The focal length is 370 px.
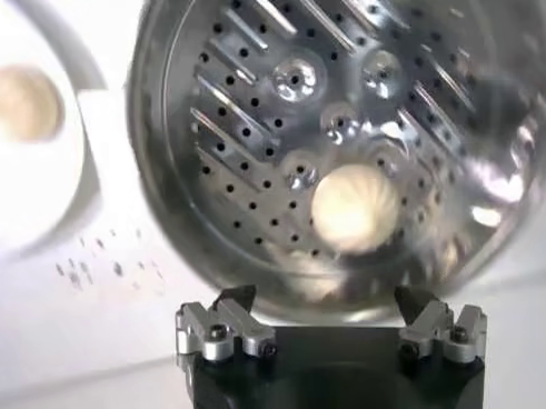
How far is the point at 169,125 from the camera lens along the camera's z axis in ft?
0.954

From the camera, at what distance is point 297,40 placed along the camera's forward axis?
29.8cm

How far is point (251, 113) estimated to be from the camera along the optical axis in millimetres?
310

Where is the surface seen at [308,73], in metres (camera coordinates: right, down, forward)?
(0.030, -0.110, 0.306)

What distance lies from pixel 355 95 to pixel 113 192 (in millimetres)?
308

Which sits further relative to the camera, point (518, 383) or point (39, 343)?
point (39, 343)

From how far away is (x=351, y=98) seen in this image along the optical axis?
12.38 inches

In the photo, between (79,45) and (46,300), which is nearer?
(79,45)

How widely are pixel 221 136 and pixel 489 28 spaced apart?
24.1 centimetres

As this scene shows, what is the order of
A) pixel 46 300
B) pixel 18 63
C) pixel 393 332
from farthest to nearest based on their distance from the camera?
pixel 46 300 > pixel 18 63 > pixel 393 332

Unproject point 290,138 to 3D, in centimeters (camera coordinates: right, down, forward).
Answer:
(1.6, -5.8, 31.8)

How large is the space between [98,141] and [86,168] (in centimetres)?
3.4

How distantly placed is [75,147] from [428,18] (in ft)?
1.278

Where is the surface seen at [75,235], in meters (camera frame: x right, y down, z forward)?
(-0.235, 0.037, 0.459)

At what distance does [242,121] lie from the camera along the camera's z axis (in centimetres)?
31.1

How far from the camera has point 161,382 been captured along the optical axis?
1.760 feet

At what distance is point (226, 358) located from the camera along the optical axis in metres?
0.148

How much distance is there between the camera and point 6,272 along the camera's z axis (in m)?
0.469

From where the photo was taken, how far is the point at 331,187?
31.5 cm

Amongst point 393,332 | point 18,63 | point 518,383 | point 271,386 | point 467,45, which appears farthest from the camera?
point 18,63

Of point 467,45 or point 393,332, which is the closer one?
point 393,332

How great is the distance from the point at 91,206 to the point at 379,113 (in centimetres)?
34.8

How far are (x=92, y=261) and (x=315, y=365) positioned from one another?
412 millimetres
